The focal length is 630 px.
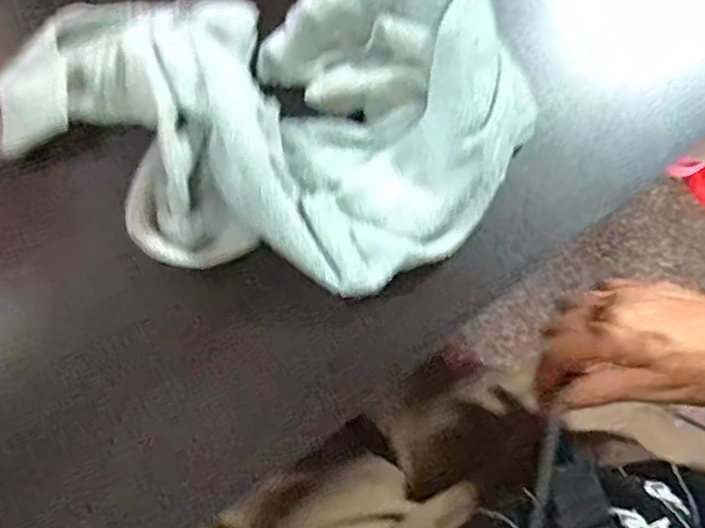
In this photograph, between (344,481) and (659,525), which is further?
(344,481)

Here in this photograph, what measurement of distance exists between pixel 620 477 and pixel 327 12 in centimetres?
29.4

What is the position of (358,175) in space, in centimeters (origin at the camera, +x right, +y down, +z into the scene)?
(0.3, -4.0, 28.3)

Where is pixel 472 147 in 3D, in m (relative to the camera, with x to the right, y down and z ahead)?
(0.049, -0.047, 0.260)

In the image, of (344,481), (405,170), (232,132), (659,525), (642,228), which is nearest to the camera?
(232,132)

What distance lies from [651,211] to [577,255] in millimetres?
141

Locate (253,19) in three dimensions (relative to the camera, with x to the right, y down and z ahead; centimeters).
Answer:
(-4.8, -11.7, 29.8)

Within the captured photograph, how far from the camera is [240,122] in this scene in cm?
25.4

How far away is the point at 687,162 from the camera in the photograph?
106.7 cm

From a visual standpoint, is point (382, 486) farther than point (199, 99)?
Yes

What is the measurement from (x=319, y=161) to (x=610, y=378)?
0.20 metres

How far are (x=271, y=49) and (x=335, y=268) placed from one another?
107mm

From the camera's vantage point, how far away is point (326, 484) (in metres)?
0.44

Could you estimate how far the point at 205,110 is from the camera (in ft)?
0.85

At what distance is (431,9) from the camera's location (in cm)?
27.1

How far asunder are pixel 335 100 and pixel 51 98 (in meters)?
0.13

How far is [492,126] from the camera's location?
0.26 meters

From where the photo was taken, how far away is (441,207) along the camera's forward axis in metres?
0.27

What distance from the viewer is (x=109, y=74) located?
0.918 ft

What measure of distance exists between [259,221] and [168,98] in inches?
2.54

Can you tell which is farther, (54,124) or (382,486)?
(382,486)

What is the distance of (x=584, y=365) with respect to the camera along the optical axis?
357 mm

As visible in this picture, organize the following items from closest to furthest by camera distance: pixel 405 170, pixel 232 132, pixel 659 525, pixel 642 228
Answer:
pixel 232 132, pixel 405 170, pixel 659 525, pixel 642 228
